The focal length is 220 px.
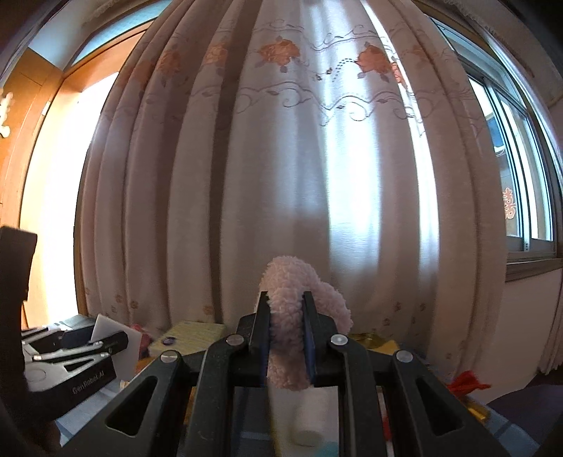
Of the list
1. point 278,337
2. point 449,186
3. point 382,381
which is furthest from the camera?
point 449,186

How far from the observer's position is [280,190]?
0.352 m

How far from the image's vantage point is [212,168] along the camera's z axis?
0.359 meters

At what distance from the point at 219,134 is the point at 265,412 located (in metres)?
0.454

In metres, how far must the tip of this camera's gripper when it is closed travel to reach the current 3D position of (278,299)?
0.021

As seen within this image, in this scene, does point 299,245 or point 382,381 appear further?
point 299,245

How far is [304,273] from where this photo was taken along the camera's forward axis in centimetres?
12.4

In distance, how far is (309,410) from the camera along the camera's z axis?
0.174 meters

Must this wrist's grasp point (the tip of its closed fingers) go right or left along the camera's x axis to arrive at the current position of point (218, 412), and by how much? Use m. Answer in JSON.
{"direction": "left", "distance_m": 0.018}

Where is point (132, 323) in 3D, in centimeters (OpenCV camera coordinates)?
(-32.1, 17.3, 35.2)

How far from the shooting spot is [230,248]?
36.3 cm

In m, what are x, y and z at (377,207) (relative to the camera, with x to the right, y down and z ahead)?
(0.171, -0.063, 0.367)

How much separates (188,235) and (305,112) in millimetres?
309

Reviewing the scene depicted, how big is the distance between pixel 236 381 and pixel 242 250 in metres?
0.307

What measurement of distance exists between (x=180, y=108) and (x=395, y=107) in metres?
0.466

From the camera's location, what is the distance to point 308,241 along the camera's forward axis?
358 mm

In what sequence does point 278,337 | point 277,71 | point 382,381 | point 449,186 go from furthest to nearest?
1. point 277,71
2. point 449,186
3. point 278,337
4. point 382,381

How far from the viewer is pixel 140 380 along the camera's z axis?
0.048 metres

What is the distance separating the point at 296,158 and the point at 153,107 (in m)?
0.315

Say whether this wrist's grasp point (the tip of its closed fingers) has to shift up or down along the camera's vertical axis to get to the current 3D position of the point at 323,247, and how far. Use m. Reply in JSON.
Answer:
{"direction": "up", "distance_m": 0.027}

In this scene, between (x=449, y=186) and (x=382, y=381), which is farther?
(x=449, y=186)

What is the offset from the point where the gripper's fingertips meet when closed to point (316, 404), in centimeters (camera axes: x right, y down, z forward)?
(3.4, 13.8, 5.3)

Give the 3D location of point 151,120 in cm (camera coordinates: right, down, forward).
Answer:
(-26.4, -24.1, 31.9)

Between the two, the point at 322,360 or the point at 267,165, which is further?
the point at 267,165

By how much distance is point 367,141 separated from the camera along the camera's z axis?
36.4 centimetres

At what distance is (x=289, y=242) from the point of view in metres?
0.358

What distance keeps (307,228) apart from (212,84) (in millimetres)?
347
